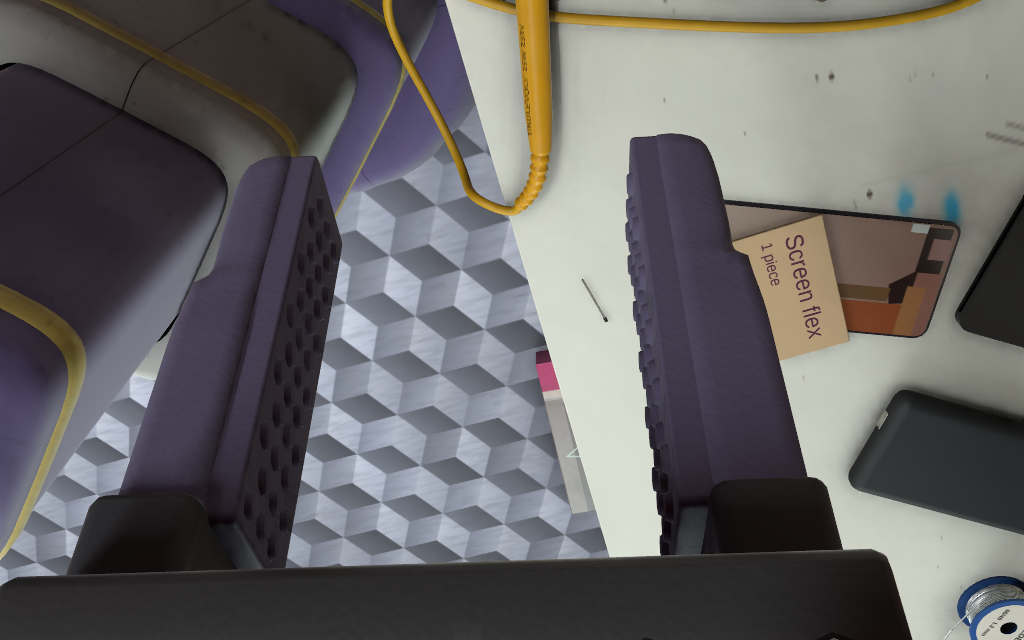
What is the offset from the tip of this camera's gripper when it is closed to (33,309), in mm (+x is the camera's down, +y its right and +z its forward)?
(14, -181, 233)

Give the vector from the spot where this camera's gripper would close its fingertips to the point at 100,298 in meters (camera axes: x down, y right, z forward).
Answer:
(0.009, -0.171, 0.269)

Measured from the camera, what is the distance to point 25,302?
362 millimetres

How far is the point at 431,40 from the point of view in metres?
1.047

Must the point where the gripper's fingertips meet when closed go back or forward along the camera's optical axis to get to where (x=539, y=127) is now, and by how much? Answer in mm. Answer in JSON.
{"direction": "forward", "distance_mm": 364}

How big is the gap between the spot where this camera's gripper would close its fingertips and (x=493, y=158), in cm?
40.5

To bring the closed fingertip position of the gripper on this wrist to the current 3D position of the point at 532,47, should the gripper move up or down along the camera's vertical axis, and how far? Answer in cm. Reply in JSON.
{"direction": "up", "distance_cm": 12.1}

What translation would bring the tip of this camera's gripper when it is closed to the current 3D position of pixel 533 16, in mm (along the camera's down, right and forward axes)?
(-135, 15, 338)

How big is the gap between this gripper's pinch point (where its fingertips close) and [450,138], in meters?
0.444

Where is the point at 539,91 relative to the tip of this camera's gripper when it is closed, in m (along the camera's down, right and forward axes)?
(-0.101, 0.019, 0.355)

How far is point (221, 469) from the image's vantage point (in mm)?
91

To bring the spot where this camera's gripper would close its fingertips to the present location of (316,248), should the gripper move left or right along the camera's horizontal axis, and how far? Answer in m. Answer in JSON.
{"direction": "left", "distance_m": 0.020}

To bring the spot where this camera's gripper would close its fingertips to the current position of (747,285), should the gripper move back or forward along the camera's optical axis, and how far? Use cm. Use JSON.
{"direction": "back", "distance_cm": 2.7}

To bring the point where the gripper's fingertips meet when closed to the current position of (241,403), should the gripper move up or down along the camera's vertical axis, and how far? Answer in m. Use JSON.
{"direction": "down", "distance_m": 0.026}

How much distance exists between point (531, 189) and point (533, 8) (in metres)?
0.097

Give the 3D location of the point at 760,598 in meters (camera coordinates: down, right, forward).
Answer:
(0.020, 0.018, 0.067)

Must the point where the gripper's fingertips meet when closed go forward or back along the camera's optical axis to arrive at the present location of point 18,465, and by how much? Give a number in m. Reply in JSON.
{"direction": "forward", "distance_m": 0.236}

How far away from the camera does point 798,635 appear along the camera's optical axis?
65mm
